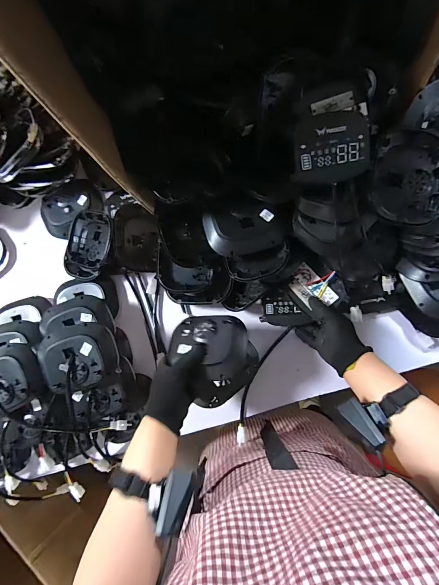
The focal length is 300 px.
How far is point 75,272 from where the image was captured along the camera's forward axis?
2.102ft

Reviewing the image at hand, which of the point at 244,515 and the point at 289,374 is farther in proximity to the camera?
the point at 289,374

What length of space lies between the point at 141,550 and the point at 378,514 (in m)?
0.262

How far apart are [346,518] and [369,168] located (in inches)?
17.14

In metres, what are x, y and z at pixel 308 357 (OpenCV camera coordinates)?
(0.179, 0.132, 0.590)

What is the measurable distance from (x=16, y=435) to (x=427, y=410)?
67.8 centimetres

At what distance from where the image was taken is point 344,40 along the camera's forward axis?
0.414m

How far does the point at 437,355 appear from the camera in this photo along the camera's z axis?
54.3 cm

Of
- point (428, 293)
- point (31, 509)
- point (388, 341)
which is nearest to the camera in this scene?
point (428, 293)

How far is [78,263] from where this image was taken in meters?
0.646

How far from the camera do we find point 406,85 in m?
0.428

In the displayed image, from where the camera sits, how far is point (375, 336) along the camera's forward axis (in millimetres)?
578

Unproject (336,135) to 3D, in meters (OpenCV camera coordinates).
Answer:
(0.165, -0.218, 0.431)

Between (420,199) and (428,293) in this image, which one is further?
(428,293)

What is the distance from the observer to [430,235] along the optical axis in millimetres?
465

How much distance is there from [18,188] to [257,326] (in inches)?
22.70

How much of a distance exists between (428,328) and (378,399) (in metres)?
0.229

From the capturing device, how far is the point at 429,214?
0.454m

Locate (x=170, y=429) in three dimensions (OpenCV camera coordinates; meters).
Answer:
(-0.070, 0.199, 0.424)

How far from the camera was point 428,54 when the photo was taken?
15.64 inches

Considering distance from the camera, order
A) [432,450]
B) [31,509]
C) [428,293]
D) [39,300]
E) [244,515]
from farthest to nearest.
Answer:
1. [31,509]
2. [39,300]
3. [428,293]
4. [432,450]
5. [244,515]

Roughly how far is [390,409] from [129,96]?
561 millimetres

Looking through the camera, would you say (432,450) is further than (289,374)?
No
